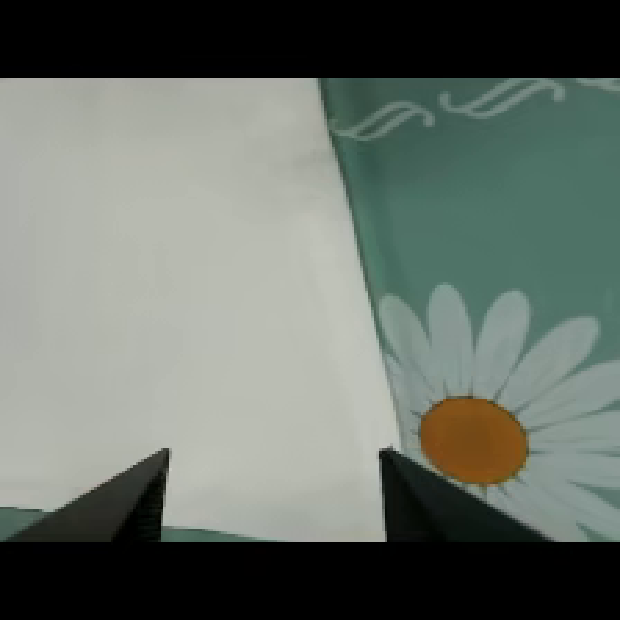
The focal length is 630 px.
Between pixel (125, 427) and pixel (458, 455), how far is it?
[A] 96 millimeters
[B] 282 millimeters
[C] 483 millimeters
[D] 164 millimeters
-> D
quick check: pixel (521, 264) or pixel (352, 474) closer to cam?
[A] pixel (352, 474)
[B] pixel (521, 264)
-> B
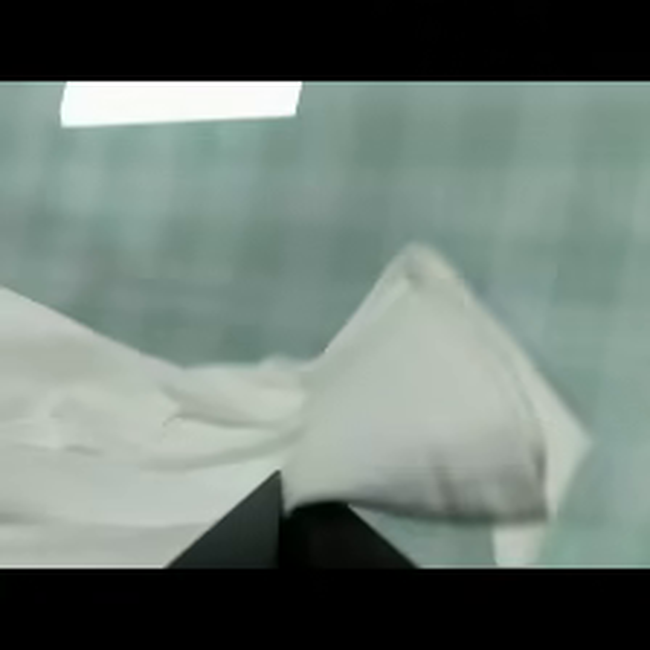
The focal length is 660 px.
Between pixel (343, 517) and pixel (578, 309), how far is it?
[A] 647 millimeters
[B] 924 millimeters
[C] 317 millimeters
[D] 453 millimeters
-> C
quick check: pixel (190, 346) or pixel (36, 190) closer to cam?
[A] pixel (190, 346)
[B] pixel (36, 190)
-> A
